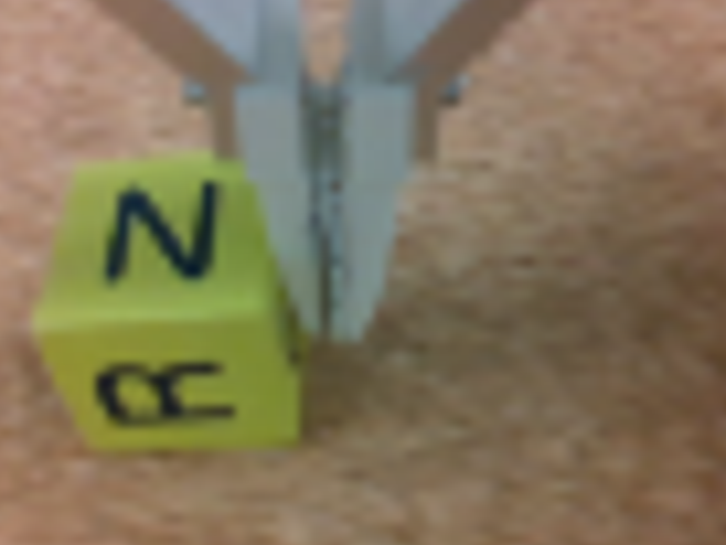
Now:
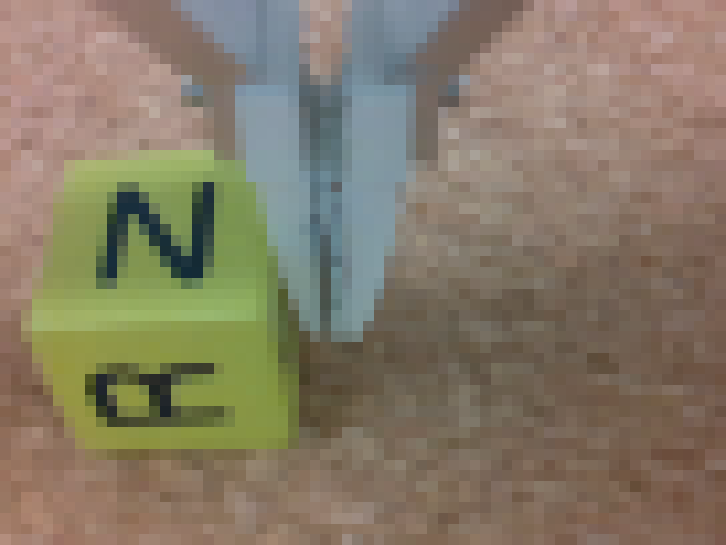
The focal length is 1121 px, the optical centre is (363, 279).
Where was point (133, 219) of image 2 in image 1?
moved
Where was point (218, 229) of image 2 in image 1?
moved
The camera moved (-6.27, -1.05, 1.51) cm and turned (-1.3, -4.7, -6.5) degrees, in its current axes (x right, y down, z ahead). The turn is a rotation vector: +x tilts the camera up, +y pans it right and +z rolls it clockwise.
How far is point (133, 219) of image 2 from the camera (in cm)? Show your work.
Same point in image 1: it moved, so can't triangulate
Estimated depth ~ 18.8 cm
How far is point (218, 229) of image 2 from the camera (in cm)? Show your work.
Same point in image 1: it moved, so can't triangulate
Estimated depth ~ 18.5 cm
